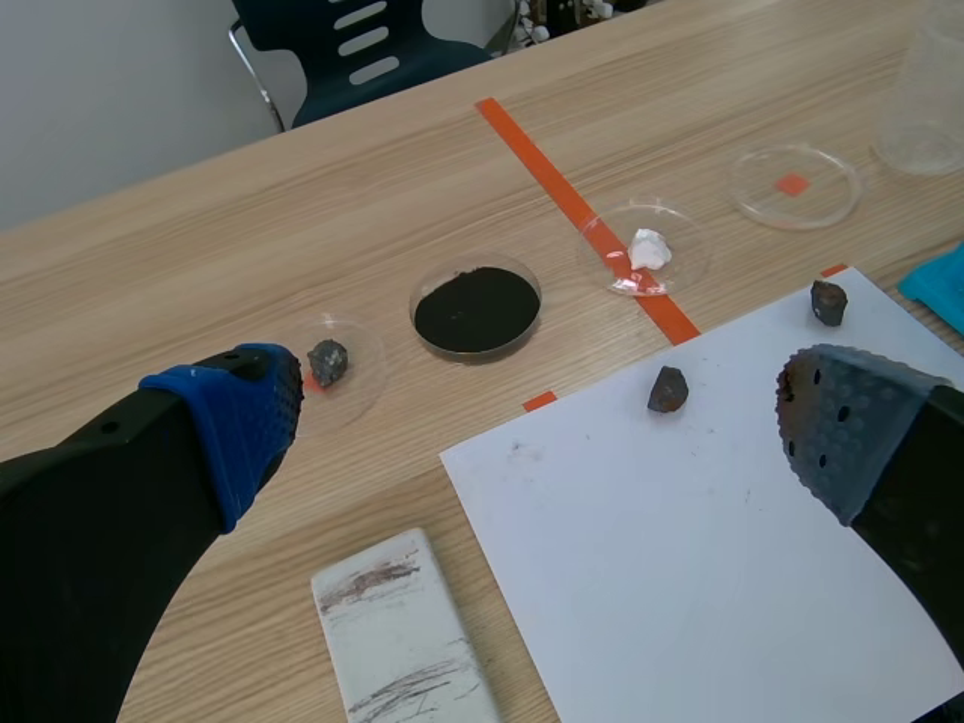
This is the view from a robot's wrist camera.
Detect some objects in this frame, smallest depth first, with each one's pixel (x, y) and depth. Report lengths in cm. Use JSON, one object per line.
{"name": "white paper sheet", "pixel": [648, 533], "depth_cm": 30.3}
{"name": "dark rock", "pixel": [669, 392], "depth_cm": 33.2}
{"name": "dark rock", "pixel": [829, 300], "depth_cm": 35.3}
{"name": "dark rock", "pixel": [329, 360], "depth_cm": 37.2}
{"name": "petri dish", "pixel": [323, 411], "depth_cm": 37.2}
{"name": "white mineral piece", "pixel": [648, 249], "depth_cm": 40.1}
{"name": "black powder", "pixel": [484, 308], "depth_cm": 40.2}
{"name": "petri dish", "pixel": [481, 306], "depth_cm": 40.4}
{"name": "clear plastic cup", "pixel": [921, 125], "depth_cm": 40.8}
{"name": "petri dish", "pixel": [603, 243], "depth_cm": 42.8}
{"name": "petri dish", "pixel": [794, 186], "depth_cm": 44.0}
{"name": "dark chair", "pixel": [351, 53], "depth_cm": 114.0}

